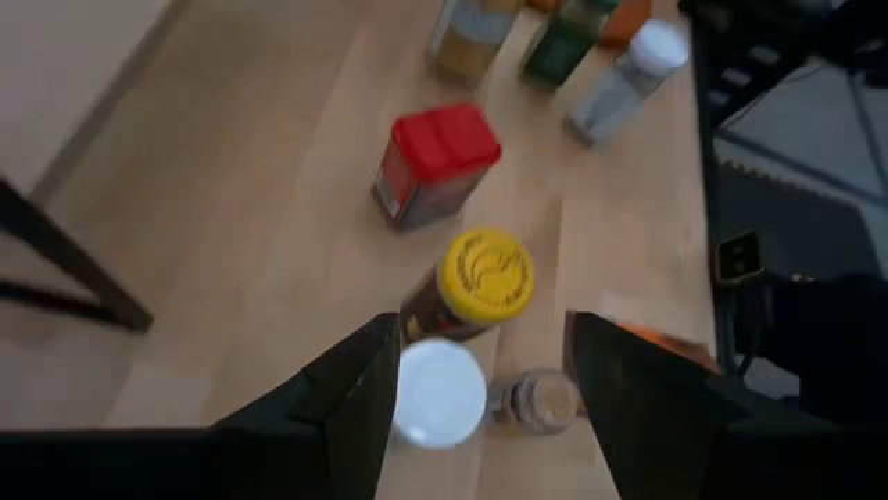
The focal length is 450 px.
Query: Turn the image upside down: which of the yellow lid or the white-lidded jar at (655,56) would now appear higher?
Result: the yellow lid
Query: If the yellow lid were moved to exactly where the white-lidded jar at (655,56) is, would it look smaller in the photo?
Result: yes
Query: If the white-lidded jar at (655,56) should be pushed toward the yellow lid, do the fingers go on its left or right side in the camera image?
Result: right
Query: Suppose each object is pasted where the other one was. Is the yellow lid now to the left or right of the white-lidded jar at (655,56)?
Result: right
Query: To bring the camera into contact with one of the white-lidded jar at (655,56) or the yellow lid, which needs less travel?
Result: the yellow lid
